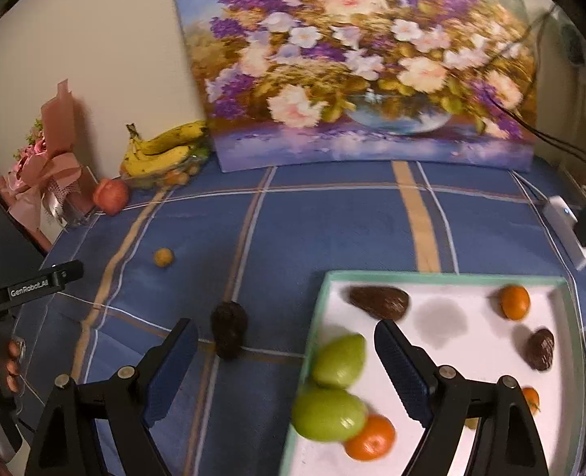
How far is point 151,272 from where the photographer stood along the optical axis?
11.71 inches

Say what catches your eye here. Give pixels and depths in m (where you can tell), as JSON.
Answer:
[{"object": "dark brown fruit", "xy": [228, 330], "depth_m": 0.203}, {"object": "small tan fruit", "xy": [163, 257], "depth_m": 0.293}, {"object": "white power strip", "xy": [568, 229]}, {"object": "flower painting", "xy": [361, 73], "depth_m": 0.289}]

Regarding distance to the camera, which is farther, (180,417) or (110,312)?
(110,312)

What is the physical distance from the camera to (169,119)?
44.3cm

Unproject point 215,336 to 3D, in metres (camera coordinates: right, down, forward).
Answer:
(-0.069, 0.087, 0.200)

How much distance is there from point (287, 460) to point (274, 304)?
14.8cm

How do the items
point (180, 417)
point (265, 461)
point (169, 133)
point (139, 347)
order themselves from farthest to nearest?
point (169, 133) → point (139, 347) → point (180, 417) → point (265, 461)

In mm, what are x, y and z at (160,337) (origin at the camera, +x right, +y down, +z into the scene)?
(-148, 109, 231)

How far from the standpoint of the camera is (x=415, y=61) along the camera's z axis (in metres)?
0.26

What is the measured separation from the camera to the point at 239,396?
0.594ft

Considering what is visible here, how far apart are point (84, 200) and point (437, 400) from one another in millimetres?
696

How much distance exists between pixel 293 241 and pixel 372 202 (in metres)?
0.11

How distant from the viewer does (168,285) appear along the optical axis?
277mm

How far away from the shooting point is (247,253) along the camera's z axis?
286mm

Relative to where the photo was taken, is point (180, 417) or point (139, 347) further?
point (139, 347)

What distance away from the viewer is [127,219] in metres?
0.41

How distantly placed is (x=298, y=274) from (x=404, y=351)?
179 millimetres

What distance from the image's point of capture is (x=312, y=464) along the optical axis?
0.13 m
